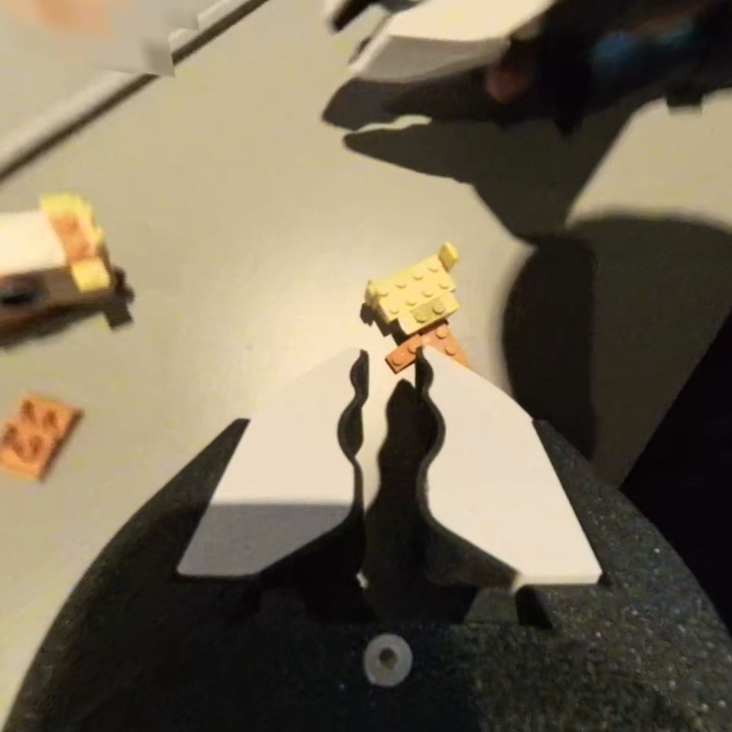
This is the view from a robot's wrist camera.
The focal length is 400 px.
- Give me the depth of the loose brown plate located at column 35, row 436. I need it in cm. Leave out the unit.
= 14
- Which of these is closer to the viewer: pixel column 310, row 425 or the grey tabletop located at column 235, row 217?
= pixel column 310, row 425
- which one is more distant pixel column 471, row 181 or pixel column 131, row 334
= pixel column 471, row 181
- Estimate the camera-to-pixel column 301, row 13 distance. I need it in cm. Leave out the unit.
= 20
